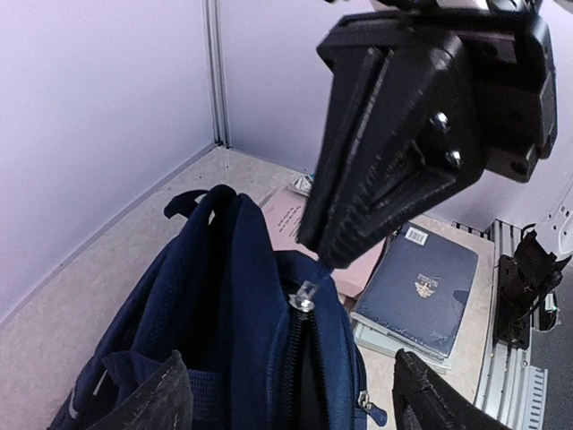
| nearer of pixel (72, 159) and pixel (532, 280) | pixel (532, 280) |
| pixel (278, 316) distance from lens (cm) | 11.7 |
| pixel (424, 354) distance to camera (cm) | 37.3 |
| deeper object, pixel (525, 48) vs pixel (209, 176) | pixel (209, 176) |
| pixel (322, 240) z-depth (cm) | 10.7 |
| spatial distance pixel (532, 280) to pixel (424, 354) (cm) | 19.6 |
